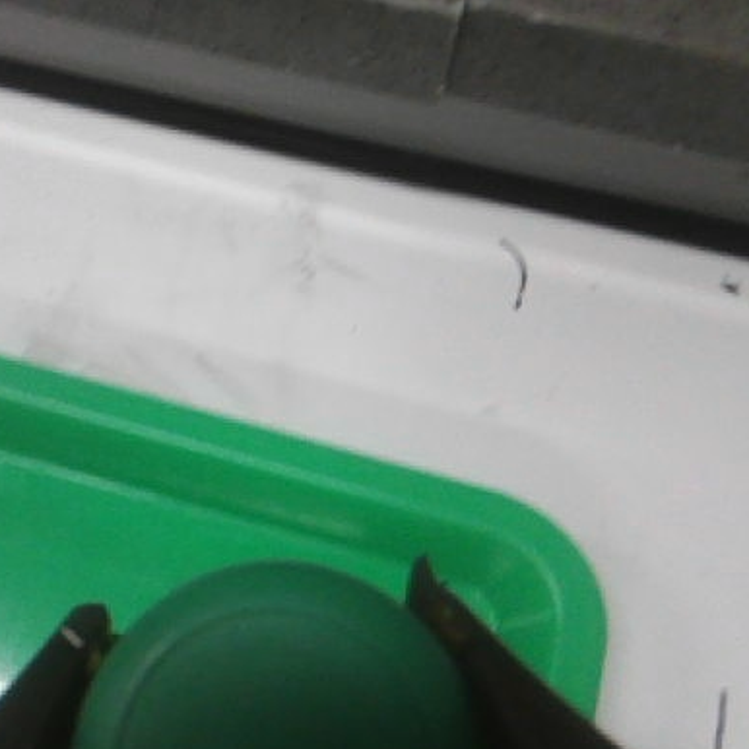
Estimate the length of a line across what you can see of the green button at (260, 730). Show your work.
Actual size ≈ 3.5 cm
Opposite edges: (78, 730), (468, 730)
Apparent size = 468 − 78 = 390 px
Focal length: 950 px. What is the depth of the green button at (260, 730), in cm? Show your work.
Distance = focal length × actual size ÷ apparent size = 950 × 3.5 ÷ 390 = 8.5 cm
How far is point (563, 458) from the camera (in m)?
0.303
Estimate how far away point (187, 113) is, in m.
0.351
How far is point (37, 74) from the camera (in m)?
0.361
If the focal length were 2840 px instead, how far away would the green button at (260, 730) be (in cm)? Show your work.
Distance = focal length × actual size ÷ apparent size = 2840 × 3.5 ÷ 390 = 25.5 cm
